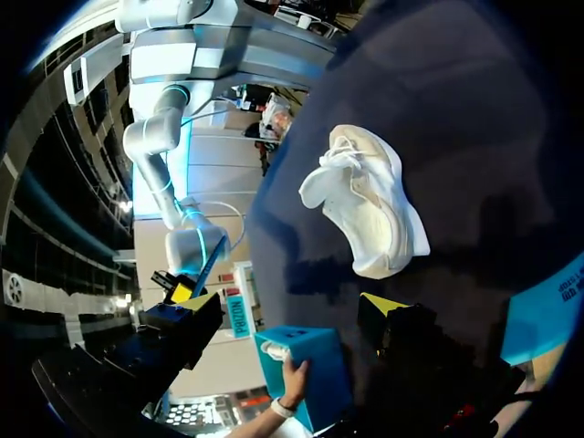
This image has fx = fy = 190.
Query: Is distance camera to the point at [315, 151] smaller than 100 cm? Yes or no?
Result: yes
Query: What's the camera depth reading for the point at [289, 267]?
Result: 66.3 cm
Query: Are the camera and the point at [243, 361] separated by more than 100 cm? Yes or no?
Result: yes
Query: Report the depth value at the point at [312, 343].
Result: 39.7 cm
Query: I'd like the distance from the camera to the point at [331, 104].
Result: 41.3 cm
